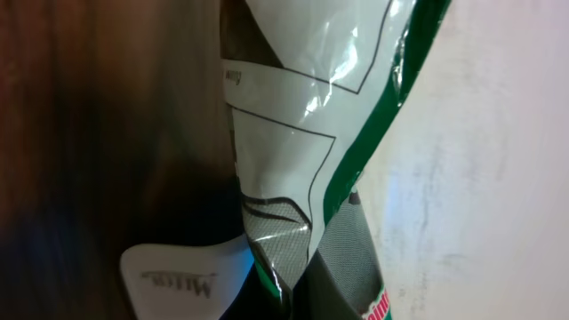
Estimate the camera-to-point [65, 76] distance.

Point [65, 76] lies at roughly 10.9 centimetres from the camera.

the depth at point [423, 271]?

From the lens, point [423, 271] is about 23.0 centimetres away.

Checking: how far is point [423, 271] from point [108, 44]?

A string stretched from point [423, 271] to point [108, 44] would measure 25.8 centimetres.

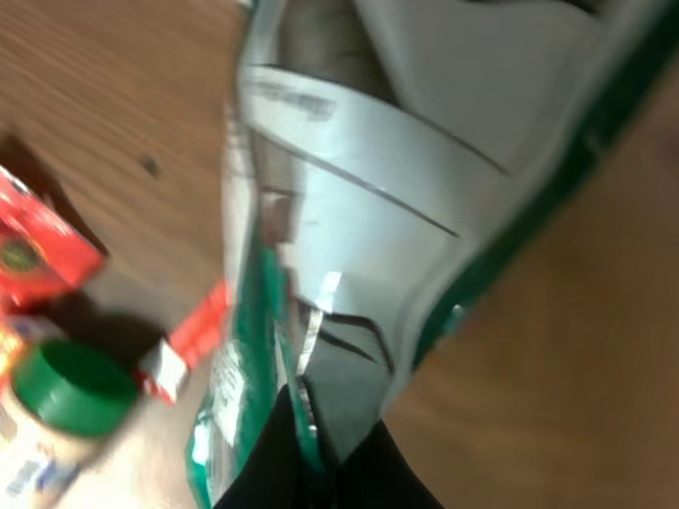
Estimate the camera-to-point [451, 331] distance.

Point [451, 331] lies at roughly 32.7 centimetres from the camera.

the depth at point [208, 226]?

From the lens, point [208, 226] is about 31.2 centimetres away.

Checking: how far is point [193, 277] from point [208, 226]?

A string stretched from point [193, 277] to point [208, 226] would measure 3.7 centimetres.

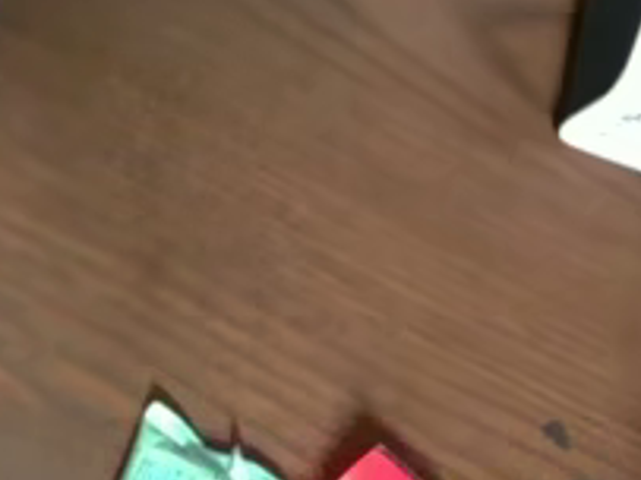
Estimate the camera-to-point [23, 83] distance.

Point [23, 83] lies at roughly 42.1 centimetres from the camera.

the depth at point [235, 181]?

From the lens, point [235, 181] is about 45.6 centimetres away.

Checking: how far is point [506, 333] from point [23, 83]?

A string stretched from point [506, 333] to point [23, 83] would measure 24.9 centimetres.

